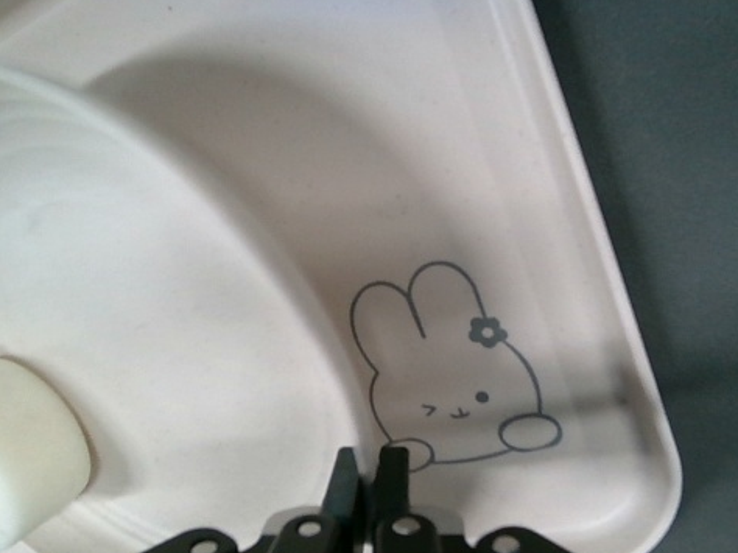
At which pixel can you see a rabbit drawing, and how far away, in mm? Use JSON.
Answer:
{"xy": [450, 387], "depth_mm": 174}

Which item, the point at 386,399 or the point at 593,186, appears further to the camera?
the point at 386,399

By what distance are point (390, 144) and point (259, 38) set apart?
46mm

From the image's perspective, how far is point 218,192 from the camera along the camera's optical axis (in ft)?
0.552

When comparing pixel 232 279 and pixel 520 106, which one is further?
pixel 232 279

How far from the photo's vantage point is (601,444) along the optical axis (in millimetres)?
162

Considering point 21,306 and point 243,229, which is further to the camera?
point 21,306

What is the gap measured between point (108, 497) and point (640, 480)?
177 millimetres

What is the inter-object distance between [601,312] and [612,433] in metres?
0.035

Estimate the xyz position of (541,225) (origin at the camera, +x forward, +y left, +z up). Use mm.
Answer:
(153, -44, 13)

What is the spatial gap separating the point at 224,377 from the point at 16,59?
0.122 m

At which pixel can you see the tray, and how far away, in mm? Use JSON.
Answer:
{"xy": [520, 200], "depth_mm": 153}

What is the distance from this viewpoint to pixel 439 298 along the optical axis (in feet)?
0.550

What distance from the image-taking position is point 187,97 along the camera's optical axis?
0.177m

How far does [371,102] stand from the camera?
0.159 metres

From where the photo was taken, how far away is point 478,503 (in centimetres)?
18.1

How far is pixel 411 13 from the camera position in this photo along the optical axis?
0.491 ft

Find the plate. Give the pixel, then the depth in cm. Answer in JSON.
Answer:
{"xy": [131, 309], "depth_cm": 18.2}

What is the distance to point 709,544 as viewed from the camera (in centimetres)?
16.3

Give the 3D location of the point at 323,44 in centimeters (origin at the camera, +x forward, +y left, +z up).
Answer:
(16.0, 1.2, 6.1)
